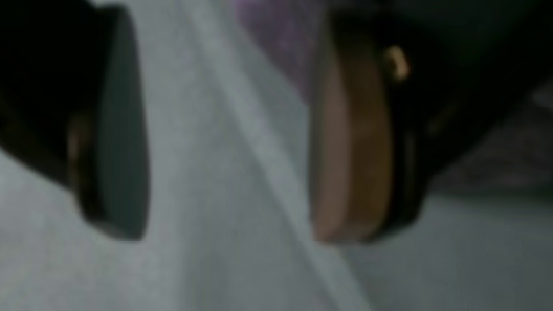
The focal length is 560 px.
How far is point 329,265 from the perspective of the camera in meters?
0.195

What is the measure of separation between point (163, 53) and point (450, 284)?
0.407 ft

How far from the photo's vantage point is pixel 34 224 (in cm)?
19.2

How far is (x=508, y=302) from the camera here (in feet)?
0.648

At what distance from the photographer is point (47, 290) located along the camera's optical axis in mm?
198

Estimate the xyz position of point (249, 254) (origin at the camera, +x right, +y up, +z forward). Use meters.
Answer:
(-0.009, -0.035, 0.194)

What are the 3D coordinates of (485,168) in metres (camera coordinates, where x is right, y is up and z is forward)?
(0.065, -0.004, 0.179)

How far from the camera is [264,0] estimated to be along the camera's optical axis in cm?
16.3

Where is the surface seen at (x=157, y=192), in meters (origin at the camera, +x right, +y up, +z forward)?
(-0.041, -0.013, 0.189)

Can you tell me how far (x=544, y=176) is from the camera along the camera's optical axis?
0.601ft

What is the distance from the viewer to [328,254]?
0.194 metres

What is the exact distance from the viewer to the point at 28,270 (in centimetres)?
19.6

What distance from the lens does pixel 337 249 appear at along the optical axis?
0.193 m
